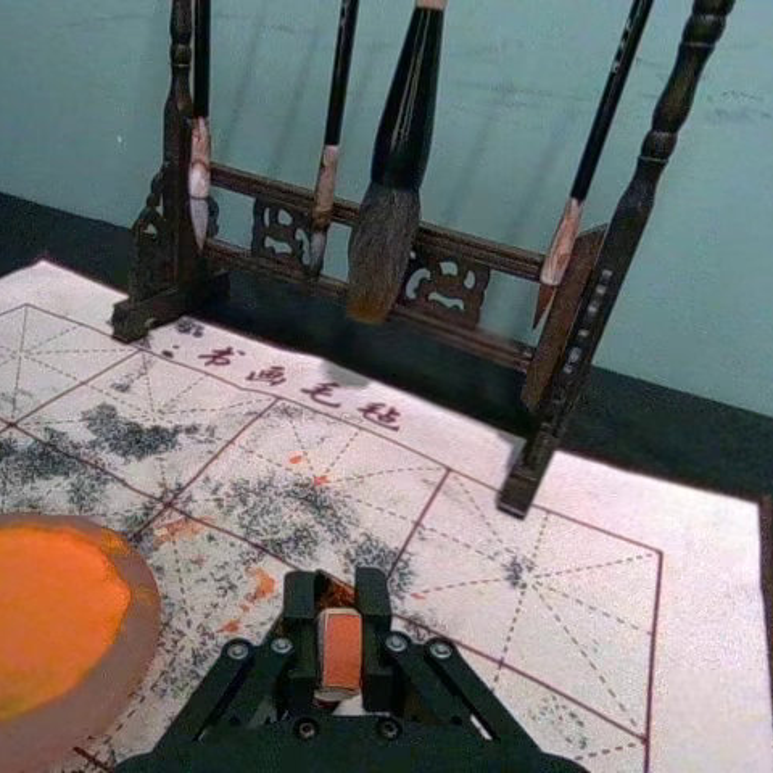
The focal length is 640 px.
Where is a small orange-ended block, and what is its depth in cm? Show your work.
Location: (338, 649)
Opposite edges: (339, 700), (341, 608)
Span in the image = √((341 - 339)² + (700 - 608)²) = 92 px
Real span ≈ 2.1 cm
Depth = focal length × real span / span in the image = 640 × 2.1 / 92 = 14.6 cm
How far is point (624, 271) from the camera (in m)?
0.274
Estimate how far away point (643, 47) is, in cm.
34.7
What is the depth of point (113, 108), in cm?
51.9
